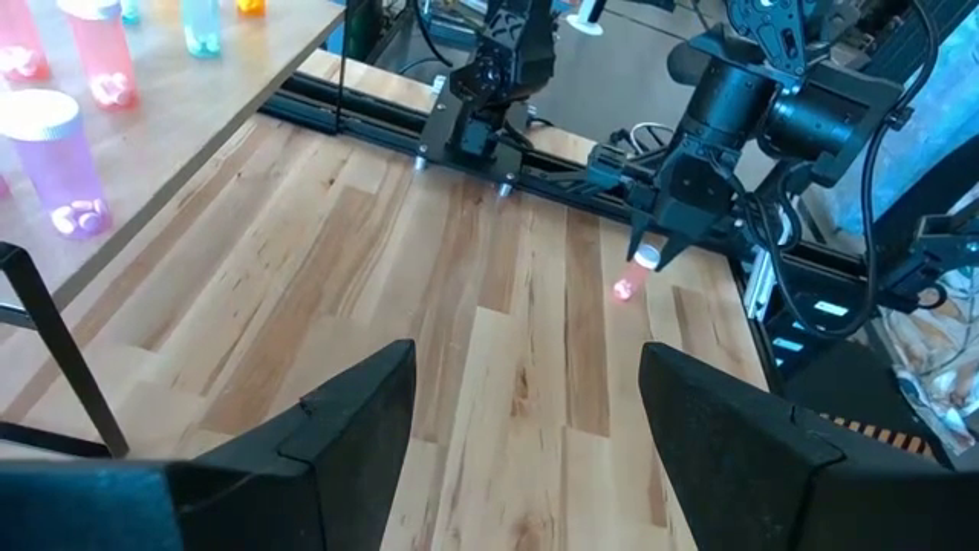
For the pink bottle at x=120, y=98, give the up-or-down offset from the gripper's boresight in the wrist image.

Up 2.2 inches.

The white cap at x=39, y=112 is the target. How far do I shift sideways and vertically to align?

Left 7.5 inches, up 2.0 inches.

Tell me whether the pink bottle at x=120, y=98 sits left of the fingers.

Yes.

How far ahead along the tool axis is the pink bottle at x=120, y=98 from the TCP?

8.6 inches.

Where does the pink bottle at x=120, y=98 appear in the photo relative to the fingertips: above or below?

Above.

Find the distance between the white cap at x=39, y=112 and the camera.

7.7 inches.

